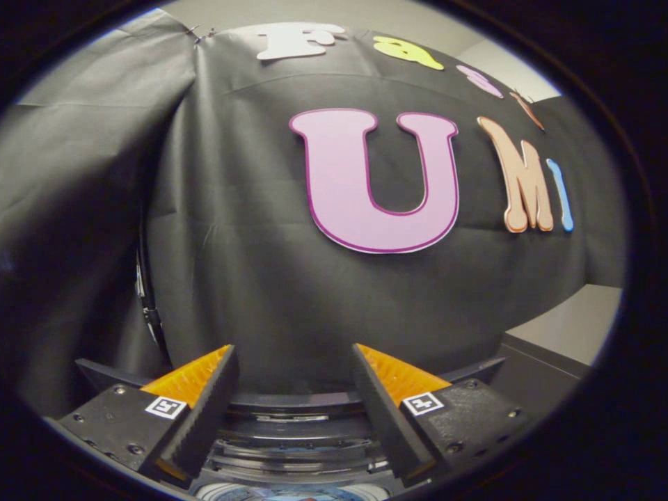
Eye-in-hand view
- closer one (the surface at 130,206, the surface at 321,138): the surface at 130,206
- closer one (the surface at 211,174, the surface at 454,222): the surface at 211,174
- the surface at 378,328 depth: 378 millimeters
